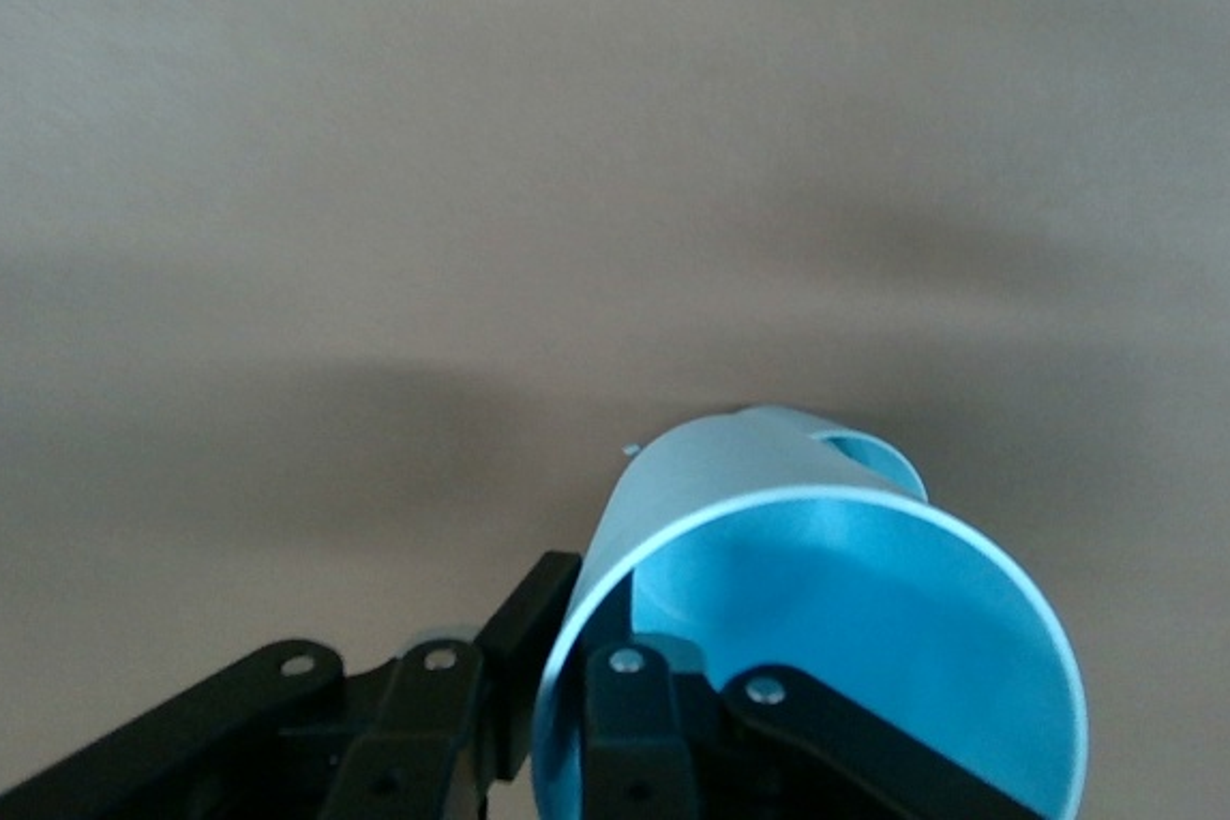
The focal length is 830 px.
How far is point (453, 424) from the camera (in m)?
0.35
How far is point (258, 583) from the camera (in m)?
0.35
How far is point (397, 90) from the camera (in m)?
0.33
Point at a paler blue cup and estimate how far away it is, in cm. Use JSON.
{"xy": [776, 536], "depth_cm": 21.0}
